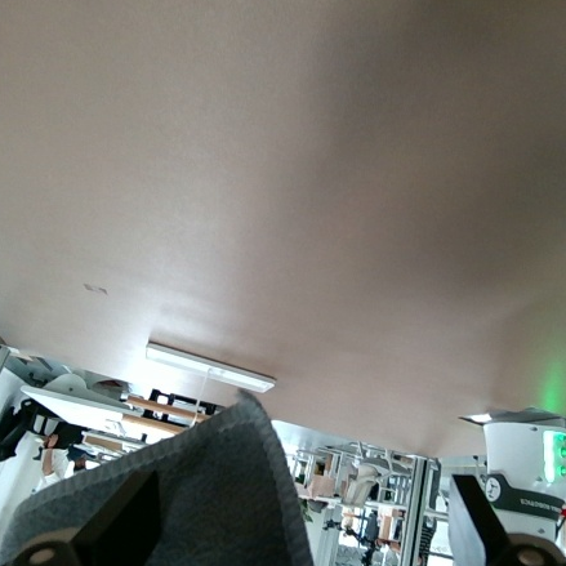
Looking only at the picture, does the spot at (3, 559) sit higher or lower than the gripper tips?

lower

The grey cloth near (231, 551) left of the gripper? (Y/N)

Y

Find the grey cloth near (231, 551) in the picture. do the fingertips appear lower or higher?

higher

